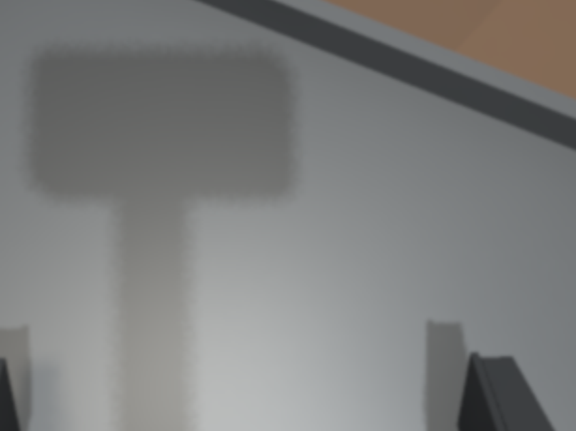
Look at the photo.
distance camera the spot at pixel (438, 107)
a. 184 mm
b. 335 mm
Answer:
a.
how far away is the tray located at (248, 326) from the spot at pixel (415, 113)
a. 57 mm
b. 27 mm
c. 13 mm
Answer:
a.
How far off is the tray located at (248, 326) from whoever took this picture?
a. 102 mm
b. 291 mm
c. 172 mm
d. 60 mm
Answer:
c.
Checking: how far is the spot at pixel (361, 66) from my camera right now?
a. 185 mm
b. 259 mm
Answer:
a.
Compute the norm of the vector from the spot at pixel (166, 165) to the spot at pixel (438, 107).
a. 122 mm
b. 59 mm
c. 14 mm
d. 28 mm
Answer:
b.
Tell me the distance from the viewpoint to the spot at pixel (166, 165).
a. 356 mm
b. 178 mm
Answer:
b.
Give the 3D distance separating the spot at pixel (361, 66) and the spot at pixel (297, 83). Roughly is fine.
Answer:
14 mm
